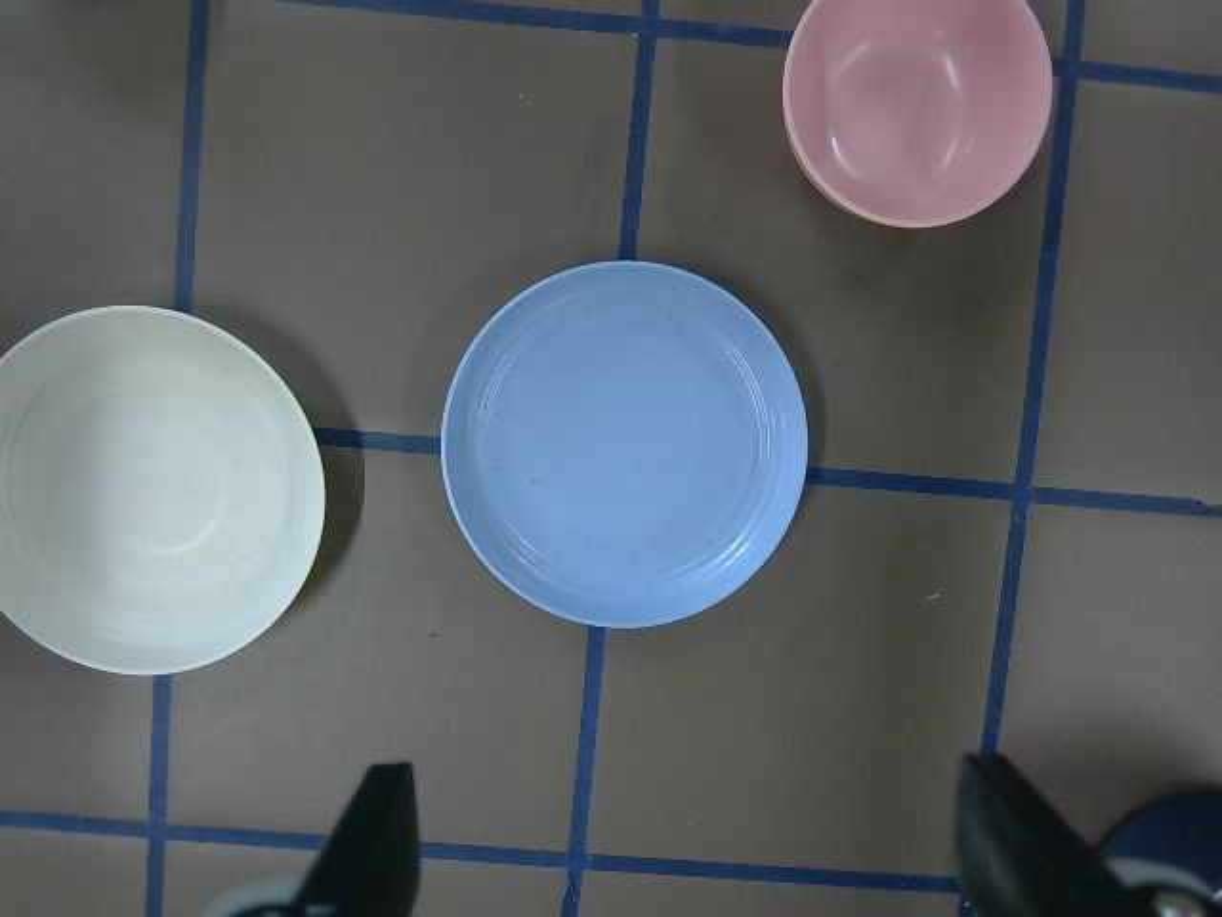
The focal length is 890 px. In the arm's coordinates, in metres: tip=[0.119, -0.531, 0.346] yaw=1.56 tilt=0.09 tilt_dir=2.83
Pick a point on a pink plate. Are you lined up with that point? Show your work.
Pink plate: at (919, 100)
Spot straight below the gripper: (621, 547)
Gap right in the image ≈ 0.168 m
Gap up in the image ≈ 0.244 m
Image right, in the arm's axes = (cos(yaw), sin(yaw)) = (cos(1.56), sin(1.56)) = (0.011, 1.000)
Image up, in the arm's axes = (-sin(yaw), cos(yaw)) = (-1.000, 0.011)
Move = gap right × image right + gap up × image up = 0.168 × (0.011, 1.000) + 0.244 × (-1.000, 0.011) = (-0.242, 0.171) m
Goal = tip + move = (0.119, -0.531) + (-0.242, 0.171) = (-0.123, -0.360) m
Distance to move = √((-0.242)² + 0.171²) = 0.296 m
Lined up (within 0.02 m)? 0.296 ≥ 0.02, so no
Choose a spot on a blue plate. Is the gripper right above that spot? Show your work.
Blue plate: at (625, 421)
Spot straight below the gripper: (621, 547)
Gap right in the image ≈ 0.003 m
Gap up in the image ≈ 0.072 m
Image right, in the arm's axes = (cos(yaw), sin(yaw)) = (cos(1.56), sin(1.56)) = (0.011, 1.000)
Image up, in the arm's axes = (-sin(yaw), cos(yaw)) = (-1.000, 0.011)
Move = gap right × image right + gap up × image up = 0.003 × (0.011, 1.000) + 0.072 × (-1.000, 0.011) = (-0.072, 0.004) m
Goal = tip + move = (0.119, -0.531) + (-0.072, 0.004) = (0.047, -0.527) m
Distance to move = √((-0.072)² + 0.004²) = 0.072 m
Lined up (within 0.02 m)? 0.072 ≥ 0.02, so no
